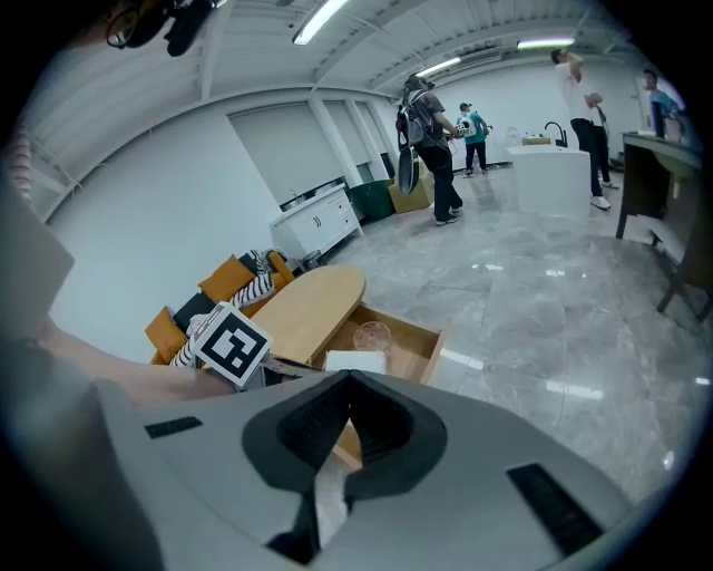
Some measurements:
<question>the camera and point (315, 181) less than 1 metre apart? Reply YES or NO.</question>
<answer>NO.</answer>
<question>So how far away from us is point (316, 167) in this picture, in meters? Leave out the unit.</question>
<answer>2.48</answer>
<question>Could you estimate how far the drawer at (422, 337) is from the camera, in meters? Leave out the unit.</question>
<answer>0.42</answer>
